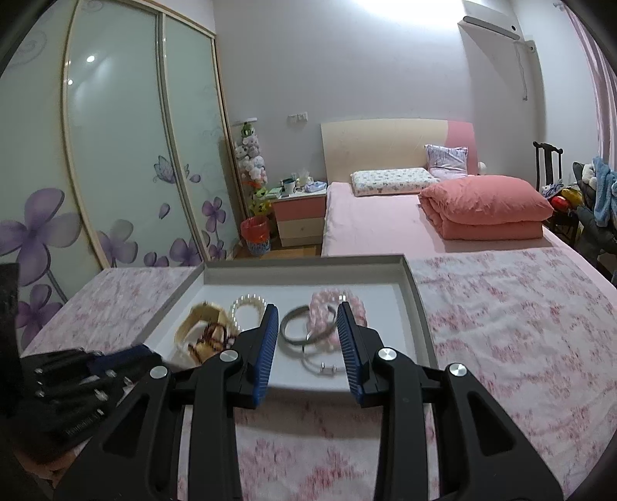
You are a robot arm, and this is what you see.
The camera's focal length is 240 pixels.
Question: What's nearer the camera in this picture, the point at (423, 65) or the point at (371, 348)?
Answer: point at (371, 348)

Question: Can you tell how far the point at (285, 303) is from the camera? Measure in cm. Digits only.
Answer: 31.4

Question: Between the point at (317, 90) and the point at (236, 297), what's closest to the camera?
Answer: point at (236, 297)

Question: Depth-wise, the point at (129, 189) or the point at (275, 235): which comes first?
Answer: point at (129, 189)

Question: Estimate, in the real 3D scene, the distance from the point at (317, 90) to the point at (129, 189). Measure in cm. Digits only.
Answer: 170.0

